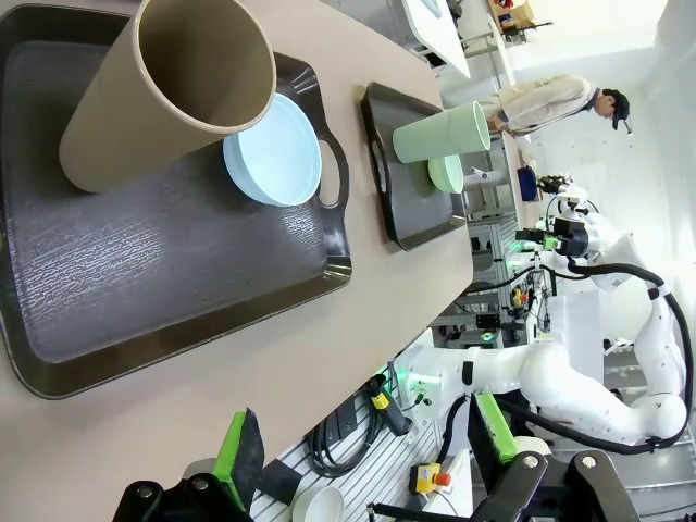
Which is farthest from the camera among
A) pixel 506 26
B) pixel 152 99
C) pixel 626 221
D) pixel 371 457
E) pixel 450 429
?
pixel 626 221

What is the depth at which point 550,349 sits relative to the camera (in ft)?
2.560

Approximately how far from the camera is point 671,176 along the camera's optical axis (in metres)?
3.647

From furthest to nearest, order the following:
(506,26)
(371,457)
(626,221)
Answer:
(626,221) > (506,26) > (371,457)

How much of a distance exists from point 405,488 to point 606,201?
4.920 m

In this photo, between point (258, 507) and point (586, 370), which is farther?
point (586, 370)

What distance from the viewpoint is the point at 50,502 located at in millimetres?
190

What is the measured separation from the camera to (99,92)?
15.4 cm

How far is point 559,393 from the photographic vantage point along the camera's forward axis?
72.4 centimetres

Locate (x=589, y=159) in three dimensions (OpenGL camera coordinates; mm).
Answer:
(3218, 1422, -4405)

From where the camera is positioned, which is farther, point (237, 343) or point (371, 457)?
point (371, 457)

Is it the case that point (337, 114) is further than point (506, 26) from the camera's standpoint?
No

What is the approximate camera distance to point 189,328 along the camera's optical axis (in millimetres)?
309

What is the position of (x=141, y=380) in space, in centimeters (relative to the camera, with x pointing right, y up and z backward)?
(-16.5, -9.1, -27.9)

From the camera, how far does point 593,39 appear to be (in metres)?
3.147

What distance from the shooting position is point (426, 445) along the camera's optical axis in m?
1.041

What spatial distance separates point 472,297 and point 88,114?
2.681m

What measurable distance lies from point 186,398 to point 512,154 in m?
2.390

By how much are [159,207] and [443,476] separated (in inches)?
37.72

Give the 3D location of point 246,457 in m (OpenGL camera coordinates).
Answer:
(-0.031, -0.059, -0.109)

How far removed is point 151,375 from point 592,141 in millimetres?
5580

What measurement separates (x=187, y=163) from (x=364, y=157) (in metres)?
0.331

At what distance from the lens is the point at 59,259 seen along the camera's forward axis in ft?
0.748
